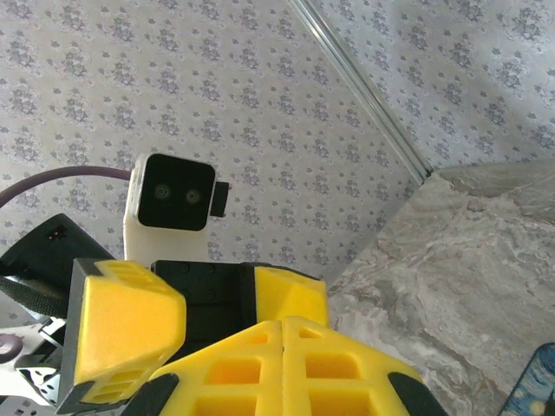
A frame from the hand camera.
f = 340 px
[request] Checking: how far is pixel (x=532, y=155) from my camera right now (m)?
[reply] 0.615 metres.
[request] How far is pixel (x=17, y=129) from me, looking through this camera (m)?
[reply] 0.618 metres.
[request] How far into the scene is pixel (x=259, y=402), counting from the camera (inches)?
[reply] 2.2 inches.
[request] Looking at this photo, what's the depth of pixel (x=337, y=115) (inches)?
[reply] 31.9 inches.
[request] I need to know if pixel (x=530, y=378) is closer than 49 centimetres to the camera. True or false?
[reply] True.
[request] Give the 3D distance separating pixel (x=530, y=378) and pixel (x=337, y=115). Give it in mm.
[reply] 644 millimetres.
